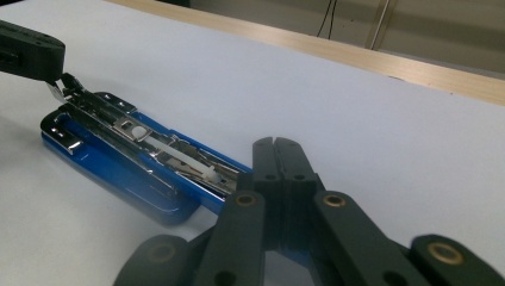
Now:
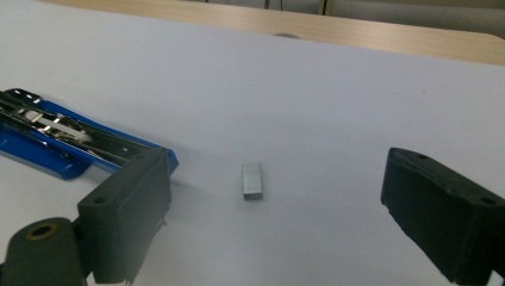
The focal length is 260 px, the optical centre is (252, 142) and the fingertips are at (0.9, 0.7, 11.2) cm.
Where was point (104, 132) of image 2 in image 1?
[237, 171]
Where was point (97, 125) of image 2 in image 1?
[229, 161]
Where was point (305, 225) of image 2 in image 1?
out of view
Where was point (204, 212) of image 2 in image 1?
out of view
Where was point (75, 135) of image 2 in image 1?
[202, 171]
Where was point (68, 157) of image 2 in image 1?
[177, 195]
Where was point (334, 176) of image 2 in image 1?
out of view
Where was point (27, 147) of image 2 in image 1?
[119, 170]
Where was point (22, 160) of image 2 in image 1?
[108, 185]
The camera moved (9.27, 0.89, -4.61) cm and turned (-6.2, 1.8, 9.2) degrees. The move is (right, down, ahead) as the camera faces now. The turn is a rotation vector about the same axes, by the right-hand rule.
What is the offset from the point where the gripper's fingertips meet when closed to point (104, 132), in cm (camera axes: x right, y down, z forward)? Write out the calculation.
Match in image 1: (237, 171)
Lens distortion: small
Corrected for the turn = (237, 171) rotated by (6.2, -1.8, -9.2) degrees = (232, 146)
Disparity in x = 232 - 104 = 128 px
Pixels from centre = 232 - 252 = -20 px
Depth = (focal length * move right - pixels from centre * move ahead) / disparity = (260 * 9.27 - (-20) * (-4.61)) / 128 = (2410.2 - 92.2) / 128 = 2318 / 128 = 18.1 cm
Right of the camera = (x - centre x) * depth / focal length = (104 - 252) * 18.1 / 260 = -10.3 cm
Down from the camera = (y - centre y) * depth / focal length = (132 - 142) * 18.1 / 260 = -0.7 cm
From the fingertips = (right, down, depth) - fingertips = (-10.3, -0.7, 18.1) - (0.9, 0.7, 11.2) = (-11.2, -1.4, 6.9) cm
Between the fingers? no
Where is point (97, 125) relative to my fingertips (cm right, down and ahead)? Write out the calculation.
Match in image 1: (229, 161)
Lens distortion: small
Corrected for the turn = (229, 161) rotated by (6.2, -1.8, -9.2) degrees = (222, 137)
Disparity in x = 222 - 97 = 125 px
Pixels from centre = 222 - 252 = -30 px
Depth = (focal length * move right - pixels from centre * move ahead) / disparity = (260 * 9.27 - (-30) * (-4.61)) / 125 = (2410.2 - 138.3) / 125 = 2271.9 / 125 = 18.2 cm
Right of the camera ~ -11.0 cm
Down from the camera ~ -1.2 cm
From the fingertips = (right, down, depth) - fingertips = (-11.0, -1.2, 18.2) - (0.9, 0.7, 11.2) = (-11.9, -1.9, 7.0) cm
Between the fingers? no
